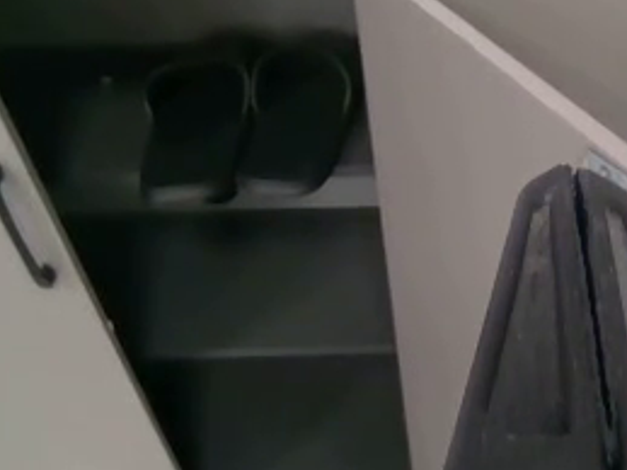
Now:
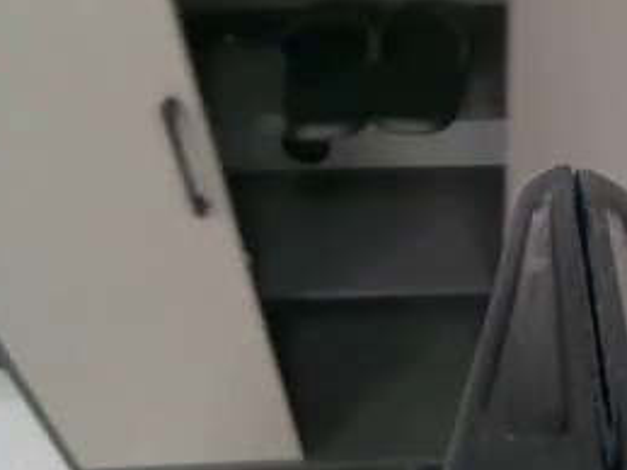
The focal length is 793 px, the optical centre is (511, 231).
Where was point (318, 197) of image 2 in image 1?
[222, 242]
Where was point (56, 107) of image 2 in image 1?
out of view
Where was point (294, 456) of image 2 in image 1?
out of view
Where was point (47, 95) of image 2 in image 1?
out of view
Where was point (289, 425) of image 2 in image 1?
out of view
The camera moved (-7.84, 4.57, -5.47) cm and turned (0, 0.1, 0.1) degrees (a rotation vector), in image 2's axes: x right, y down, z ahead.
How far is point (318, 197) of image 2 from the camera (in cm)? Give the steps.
In image 1: (222, 242)
Lens distortion: small
With the camera's turn undone = (222, 242) rotated by (0, -0.1, -0.1) degrees = (220, 243)
Disparity in x = 220 − 318 = -98 px
Pixels from centre = 220 − 511 = -291 px
Depth = (focal length × move right − pixels from centre × move ahead) / disparity = (793 × (-7.84) − (-291) × (-5.47)) / (-98) = (-6217.12 − 1591.77) / (-98) = -7808.89 / (-98) = 79.7 cm
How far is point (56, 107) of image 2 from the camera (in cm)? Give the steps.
In image 1: out of view, so can't triangulate
Depth by eye ≈ 48.4 cm
